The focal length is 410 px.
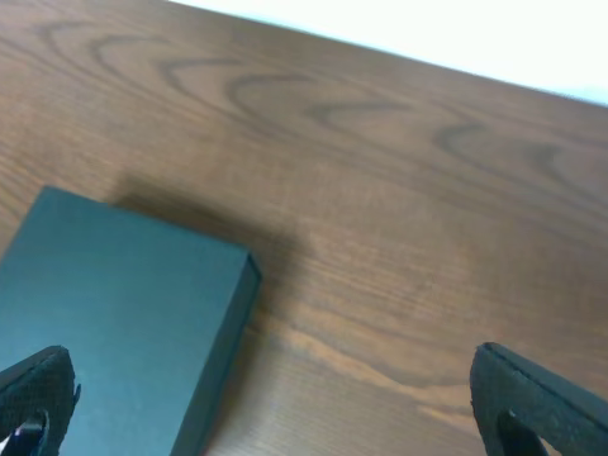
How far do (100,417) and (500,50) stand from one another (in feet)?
1.645

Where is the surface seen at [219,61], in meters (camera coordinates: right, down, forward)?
(-0.103, -0.203, 0.492)

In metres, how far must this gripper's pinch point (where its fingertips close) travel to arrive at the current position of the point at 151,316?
0.234

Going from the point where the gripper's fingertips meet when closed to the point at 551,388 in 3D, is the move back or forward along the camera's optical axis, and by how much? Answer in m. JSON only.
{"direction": "back", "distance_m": 0.020}

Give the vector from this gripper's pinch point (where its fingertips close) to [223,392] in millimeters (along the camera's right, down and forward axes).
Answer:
(-63, 111, 265)

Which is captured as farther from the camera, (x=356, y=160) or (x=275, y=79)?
(x=275, y=79)

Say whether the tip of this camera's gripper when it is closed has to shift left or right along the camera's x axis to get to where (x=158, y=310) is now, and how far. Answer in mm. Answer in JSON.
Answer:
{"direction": "left", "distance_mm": 101}

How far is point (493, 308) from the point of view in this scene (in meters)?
0.380

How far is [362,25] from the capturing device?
47.8 centimetres

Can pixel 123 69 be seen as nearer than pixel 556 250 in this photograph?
No

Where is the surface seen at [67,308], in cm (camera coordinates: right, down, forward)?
(-18.4, 6.3, 30.4)

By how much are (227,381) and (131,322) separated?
0.110 metres

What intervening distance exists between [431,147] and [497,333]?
0.191 m

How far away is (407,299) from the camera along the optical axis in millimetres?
385

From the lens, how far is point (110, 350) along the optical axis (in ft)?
0.958

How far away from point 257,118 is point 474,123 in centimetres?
23.1

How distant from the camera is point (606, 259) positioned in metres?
0.393

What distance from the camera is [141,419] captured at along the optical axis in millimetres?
275

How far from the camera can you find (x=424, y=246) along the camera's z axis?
1.318 feet

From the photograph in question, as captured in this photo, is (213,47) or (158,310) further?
(213,47)

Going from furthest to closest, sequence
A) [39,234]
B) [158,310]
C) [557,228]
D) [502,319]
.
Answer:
[557,228], [502,319], [39,234], [158,310]

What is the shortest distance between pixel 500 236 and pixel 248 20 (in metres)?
0.386

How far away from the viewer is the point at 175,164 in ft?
1.453

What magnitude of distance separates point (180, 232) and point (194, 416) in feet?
0.460

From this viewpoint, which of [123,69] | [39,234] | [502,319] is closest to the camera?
[39,234]

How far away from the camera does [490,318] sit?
37.7cm

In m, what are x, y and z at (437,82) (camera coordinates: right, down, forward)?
(0.147, -0.161, 0.467)
